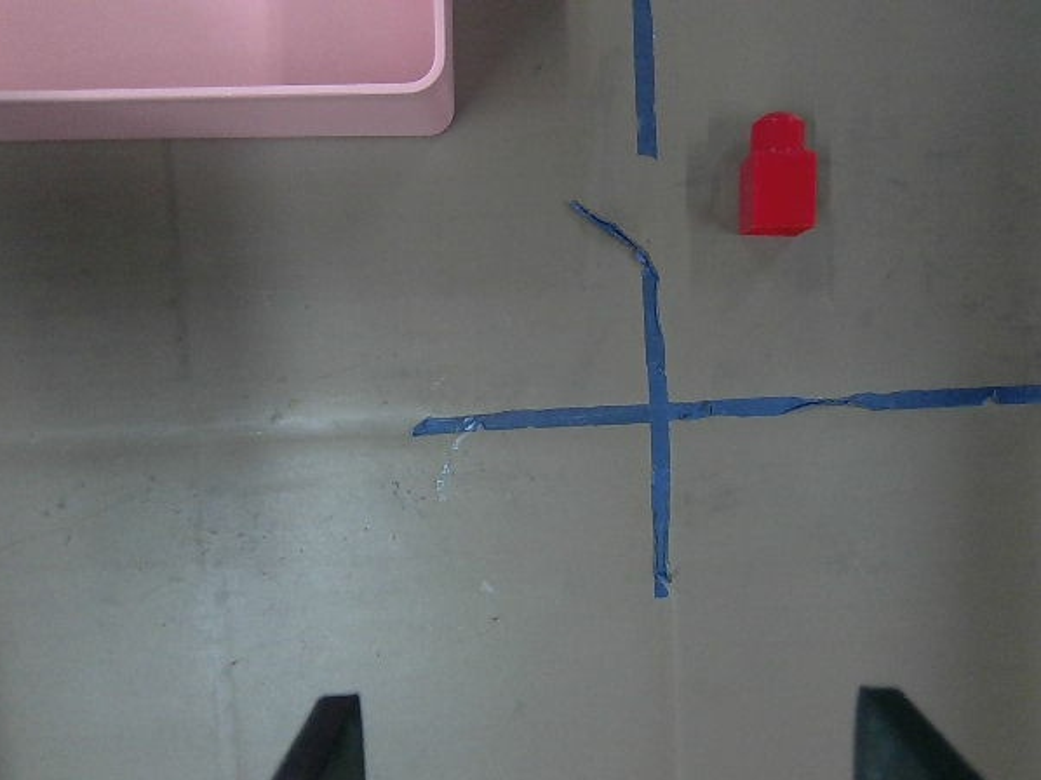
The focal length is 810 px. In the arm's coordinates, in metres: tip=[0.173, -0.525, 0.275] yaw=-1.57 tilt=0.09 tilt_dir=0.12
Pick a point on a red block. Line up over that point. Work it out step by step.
Red block: pixel (779, 169)
Going straight down, the gripper lands at: (575, 514)
Gap right in the image ≈ 0.101 m
Gap up in the image ≈ 0.172 m
Image right, in the arm's axes = (cos(yaw), sin(yaw)) = (cos(-1.57), sin(-1.57)) = (0.001, -1.000)
Image up, in the arm's axes = (-sin(yaw), cos(yaw)) = (1.000, 0.001)
Move = gap right × image right + gap up × image up = 0.101 × (0.001, -1.000) + 0.172 × (1.000, 0.001) = (0.172, -0.101) m
Target = tip + move = (0.173, -0.525) + (0.172, -0.101) = (0.345, -0.626) m
Length of the move = √(0.172² + (-0.101)²) = 0.199 m
Lined up already (within 0.02 m)? 0.199 ≥ 0.02, so no
